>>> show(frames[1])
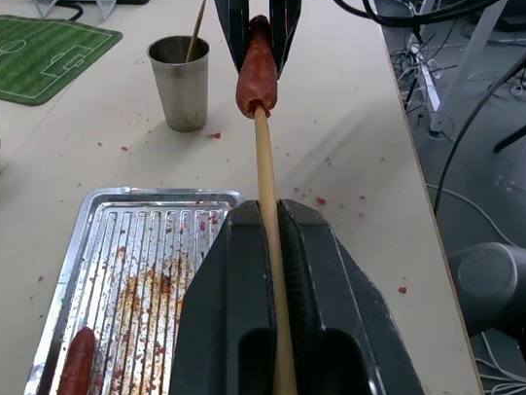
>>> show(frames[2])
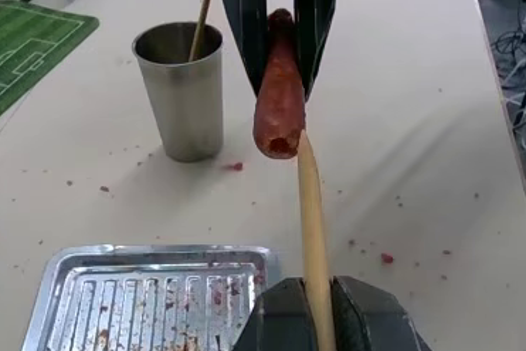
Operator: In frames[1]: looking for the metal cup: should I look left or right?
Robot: Left
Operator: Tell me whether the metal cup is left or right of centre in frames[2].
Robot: Left
